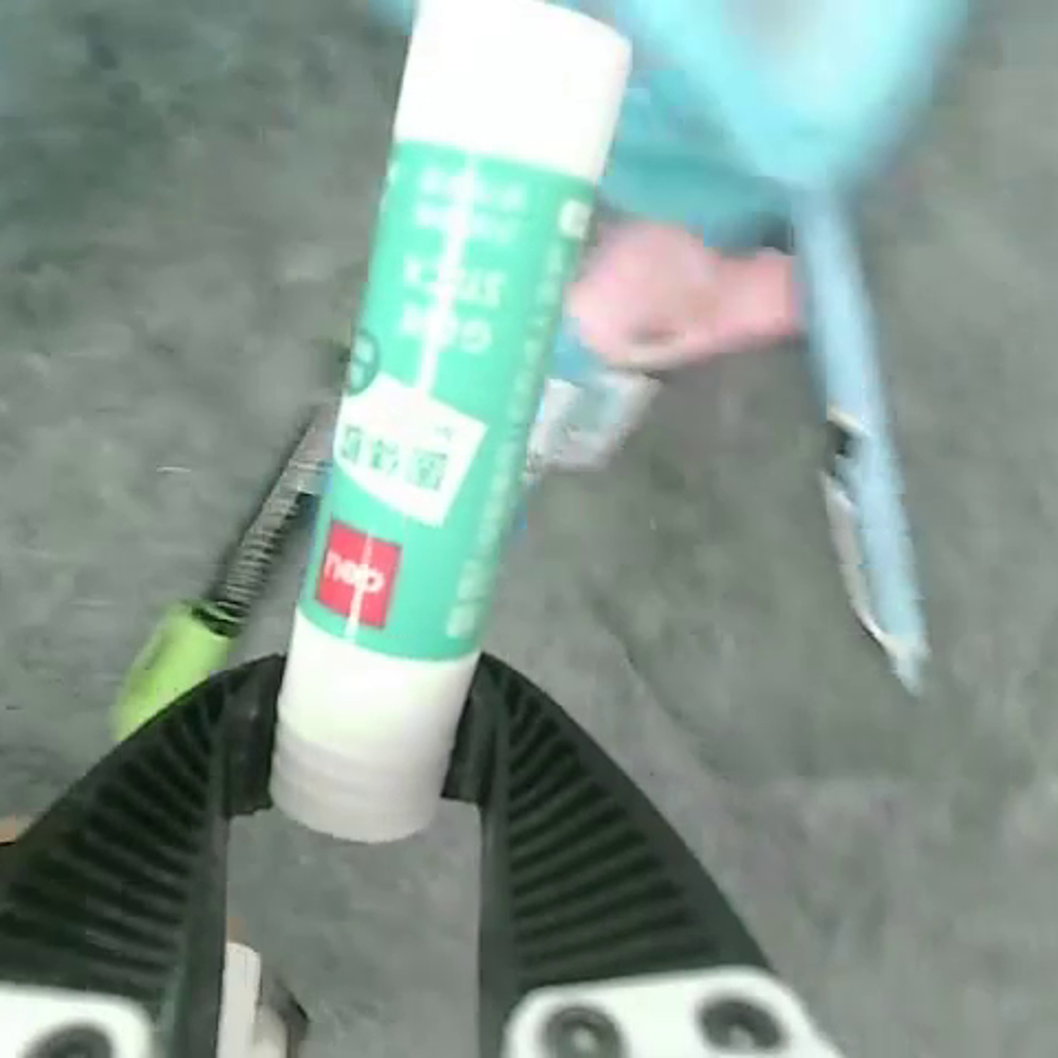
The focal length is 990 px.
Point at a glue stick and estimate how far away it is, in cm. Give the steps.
Position in the image: (448, 397)
Endpoints: (342, 399), (530, 436)
Span in pixels = sqrt((530 - 342)**2 + (436 - 399)**2) = 192 px
Physical span ~ 2.1 cm
Distance from the camera = focal length * physical span / span in pixels = 990 * 2.1 / 192 = 10.8 cm
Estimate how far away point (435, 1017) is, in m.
0.28
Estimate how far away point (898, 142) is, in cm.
22.2
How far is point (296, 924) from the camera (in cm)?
26.8
